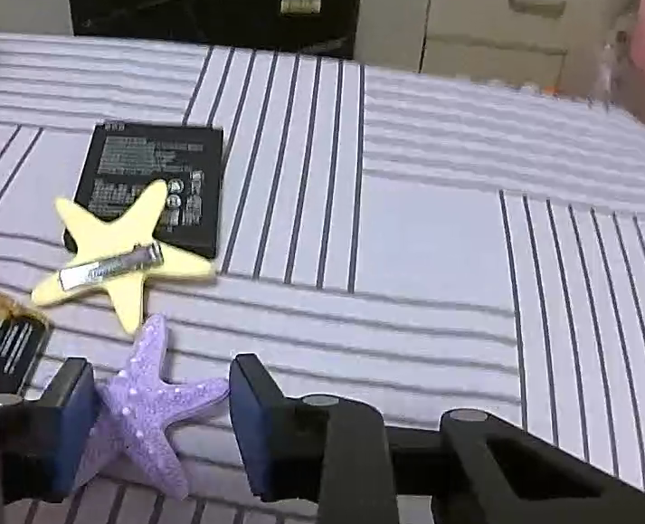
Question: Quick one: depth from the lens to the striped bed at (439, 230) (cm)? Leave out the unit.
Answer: 24.0

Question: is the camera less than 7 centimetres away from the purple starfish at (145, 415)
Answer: Nope.

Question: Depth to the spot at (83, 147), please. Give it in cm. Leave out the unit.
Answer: 24.8

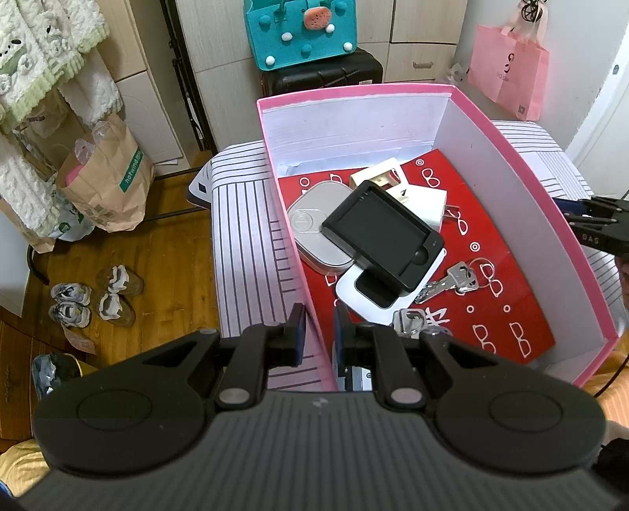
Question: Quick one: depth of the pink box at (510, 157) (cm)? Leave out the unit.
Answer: 21.7

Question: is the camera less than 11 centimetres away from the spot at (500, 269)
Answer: Nope.

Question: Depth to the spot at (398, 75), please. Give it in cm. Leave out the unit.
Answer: 105.4

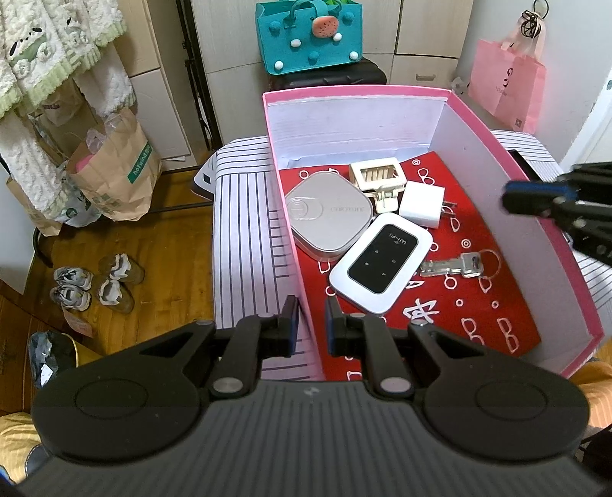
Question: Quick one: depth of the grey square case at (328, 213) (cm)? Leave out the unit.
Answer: 25.3

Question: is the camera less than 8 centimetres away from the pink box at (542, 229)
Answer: Nope.

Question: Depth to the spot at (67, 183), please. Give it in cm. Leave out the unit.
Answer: 71.8

